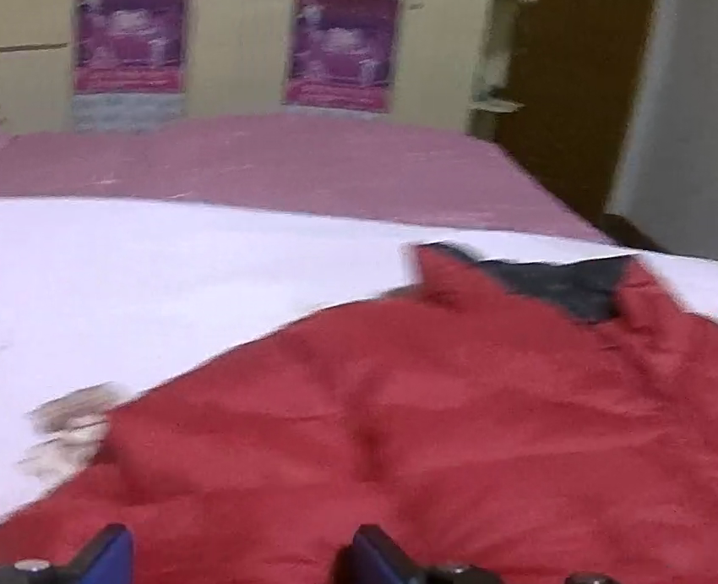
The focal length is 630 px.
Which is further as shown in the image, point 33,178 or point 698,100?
point 698,100

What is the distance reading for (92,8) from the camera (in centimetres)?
172.3

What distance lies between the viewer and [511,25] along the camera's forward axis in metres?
2.493

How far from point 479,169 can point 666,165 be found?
5.880 ft

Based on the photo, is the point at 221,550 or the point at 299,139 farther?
the point at 299,139

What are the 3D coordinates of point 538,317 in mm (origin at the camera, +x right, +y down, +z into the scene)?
(72, 8, 247)

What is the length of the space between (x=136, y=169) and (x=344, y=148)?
0.487 m

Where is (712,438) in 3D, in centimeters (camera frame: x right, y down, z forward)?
(13.6, 4.8, 20.8)

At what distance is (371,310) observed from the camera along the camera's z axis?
0.739 feet

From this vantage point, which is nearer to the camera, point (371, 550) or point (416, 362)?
point (371, 550)

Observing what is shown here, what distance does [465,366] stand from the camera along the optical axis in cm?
20.5

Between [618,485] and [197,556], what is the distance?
0.119m

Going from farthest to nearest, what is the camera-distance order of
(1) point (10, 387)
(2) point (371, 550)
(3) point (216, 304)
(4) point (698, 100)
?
(4) point (698, 100) → (3) point (216, 304) → (1) point (10, 387) → (2) point (371, 550)

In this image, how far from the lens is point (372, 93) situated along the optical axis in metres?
2.115

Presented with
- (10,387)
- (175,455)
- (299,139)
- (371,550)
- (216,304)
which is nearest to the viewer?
(371,550)

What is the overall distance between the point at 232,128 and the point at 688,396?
4.606 ft

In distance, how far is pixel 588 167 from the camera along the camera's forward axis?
294.0cm

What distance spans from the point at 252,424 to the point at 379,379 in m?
0.041

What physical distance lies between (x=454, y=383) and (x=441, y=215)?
0.988 m

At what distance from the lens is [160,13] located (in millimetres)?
1796

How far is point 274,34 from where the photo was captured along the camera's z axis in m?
1.930

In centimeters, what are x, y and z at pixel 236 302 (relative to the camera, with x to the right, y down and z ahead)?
(-5.2, 0.4, 26.8)

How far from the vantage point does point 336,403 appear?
0.566ft
